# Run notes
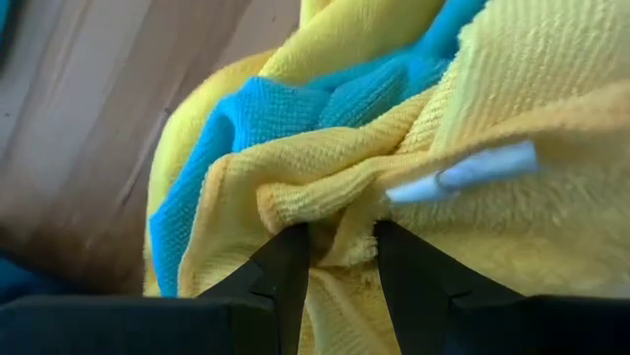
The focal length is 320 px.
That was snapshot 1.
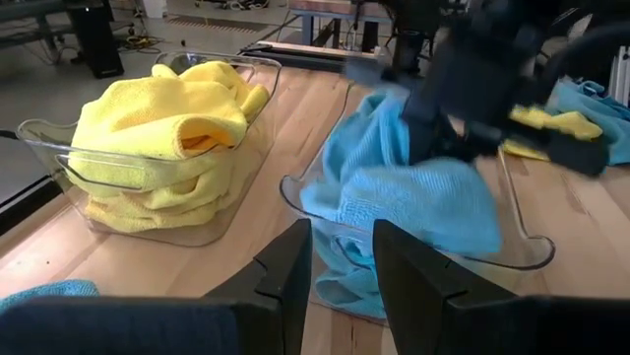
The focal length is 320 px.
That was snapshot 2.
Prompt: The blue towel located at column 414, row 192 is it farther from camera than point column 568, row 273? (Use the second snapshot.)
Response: no

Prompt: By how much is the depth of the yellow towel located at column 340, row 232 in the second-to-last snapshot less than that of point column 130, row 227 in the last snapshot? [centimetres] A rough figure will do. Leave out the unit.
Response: 19

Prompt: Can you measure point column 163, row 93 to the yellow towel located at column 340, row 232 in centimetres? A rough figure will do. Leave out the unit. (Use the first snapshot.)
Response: 10

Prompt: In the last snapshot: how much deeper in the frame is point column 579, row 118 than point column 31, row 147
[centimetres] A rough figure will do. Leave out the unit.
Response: 21

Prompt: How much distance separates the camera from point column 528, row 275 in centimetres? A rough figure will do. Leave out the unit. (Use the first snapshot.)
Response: 9

